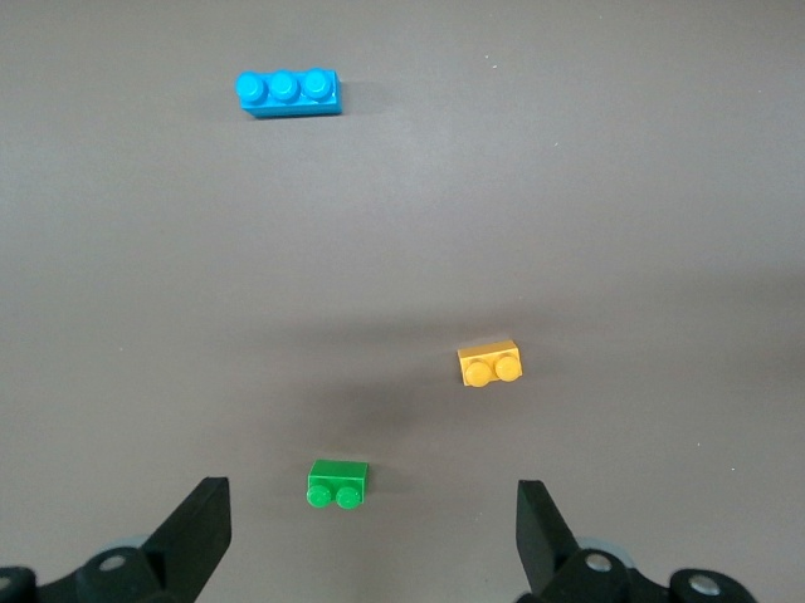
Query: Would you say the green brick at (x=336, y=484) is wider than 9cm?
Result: no
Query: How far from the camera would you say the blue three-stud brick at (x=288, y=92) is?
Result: Estimated at 46.2cm.
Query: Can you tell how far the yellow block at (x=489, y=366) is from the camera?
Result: 50.8cm from the camera.
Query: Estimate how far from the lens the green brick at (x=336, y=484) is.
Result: Looks like 54.0cm.
